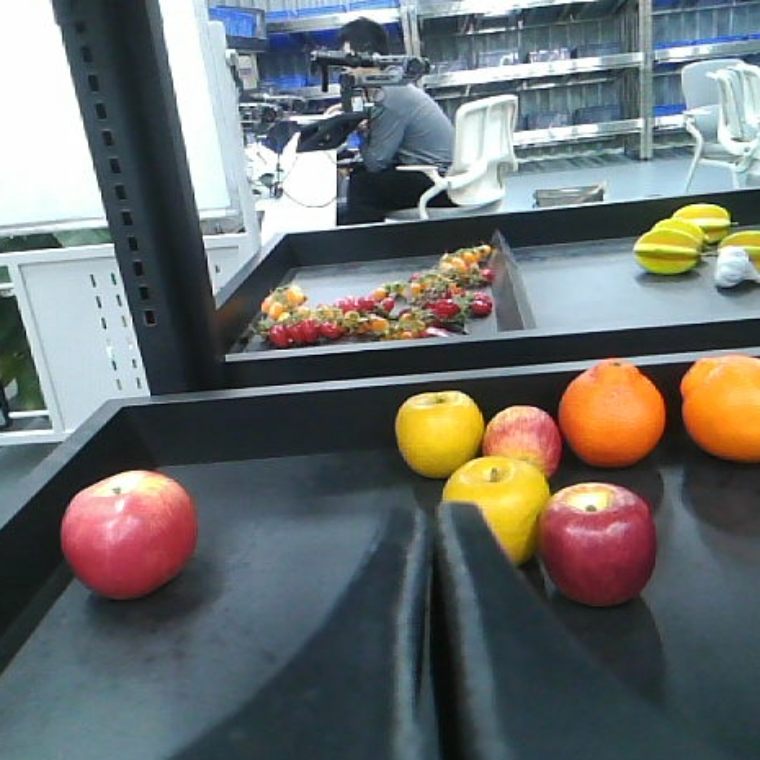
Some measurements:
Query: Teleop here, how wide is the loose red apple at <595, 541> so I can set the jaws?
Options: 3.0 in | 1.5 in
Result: 3.0 in
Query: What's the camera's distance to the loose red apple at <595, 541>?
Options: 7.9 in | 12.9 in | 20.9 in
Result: 20.9 in
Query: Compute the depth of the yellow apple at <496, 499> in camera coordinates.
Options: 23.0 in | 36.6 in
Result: 23.0 in
